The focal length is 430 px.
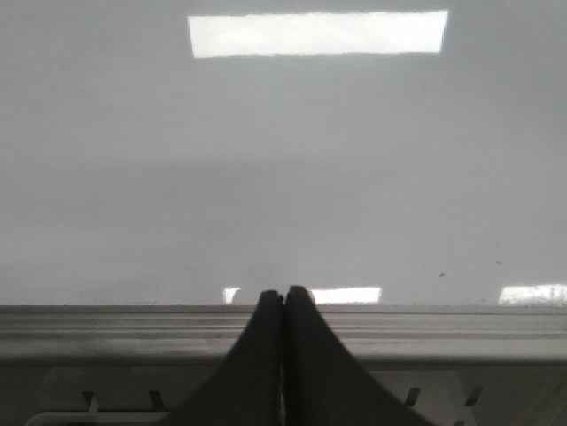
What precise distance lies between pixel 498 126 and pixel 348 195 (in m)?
0.08

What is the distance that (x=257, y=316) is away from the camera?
9.8cm

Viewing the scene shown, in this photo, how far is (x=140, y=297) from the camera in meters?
0.19

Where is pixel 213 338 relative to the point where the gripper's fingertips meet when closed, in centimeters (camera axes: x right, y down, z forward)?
(-2.7, 1.7, 4.0)

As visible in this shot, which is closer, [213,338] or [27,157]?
[213,338]

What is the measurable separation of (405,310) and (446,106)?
0.340 ft

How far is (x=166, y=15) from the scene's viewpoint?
8.52 inches

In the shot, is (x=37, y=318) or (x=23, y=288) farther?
(x=23, y=288)

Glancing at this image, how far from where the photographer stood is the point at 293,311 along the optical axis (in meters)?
0.10

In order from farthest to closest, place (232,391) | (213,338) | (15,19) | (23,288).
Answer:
1. (15,19)
2. (23,288)
3. (213,338)
4. (232,391)

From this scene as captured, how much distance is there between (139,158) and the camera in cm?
20.3

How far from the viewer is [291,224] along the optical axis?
20.0 cm

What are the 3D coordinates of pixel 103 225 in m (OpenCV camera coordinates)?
(-0.082, 0.010, 0.195)

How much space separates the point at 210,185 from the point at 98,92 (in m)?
0.07

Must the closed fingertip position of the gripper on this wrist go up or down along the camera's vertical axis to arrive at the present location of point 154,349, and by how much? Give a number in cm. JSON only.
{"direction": "down", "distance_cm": 1.9}

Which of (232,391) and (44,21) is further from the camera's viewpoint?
(44,21)

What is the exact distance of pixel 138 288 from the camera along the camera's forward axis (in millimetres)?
190

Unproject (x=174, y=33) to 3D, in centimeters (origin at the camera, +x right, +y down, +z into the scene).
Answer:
(-5.6, -8.4, 21.6)

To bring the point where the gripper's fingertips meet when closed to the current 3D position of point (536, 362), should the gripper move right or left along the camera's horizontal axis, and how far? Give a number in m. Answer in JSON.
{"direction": "right", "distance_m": 0.089}

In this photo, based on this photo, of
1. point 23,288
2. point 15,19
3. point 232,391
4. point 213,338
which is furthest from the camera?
point 15,19

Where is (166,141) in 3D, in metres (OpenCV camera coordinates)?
(-0.057, -0.029, 0.205)

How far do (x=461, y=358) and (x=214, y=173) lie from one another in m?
0.13

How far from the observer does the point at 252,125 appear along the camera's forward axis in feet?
0.69

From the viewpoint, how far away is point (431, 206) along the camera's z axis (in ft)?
0.67

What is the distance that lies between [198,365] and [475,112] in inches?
6.78

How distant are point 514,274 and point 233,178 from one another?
136mm

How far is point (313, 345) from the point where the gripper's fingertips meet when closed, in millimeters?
33
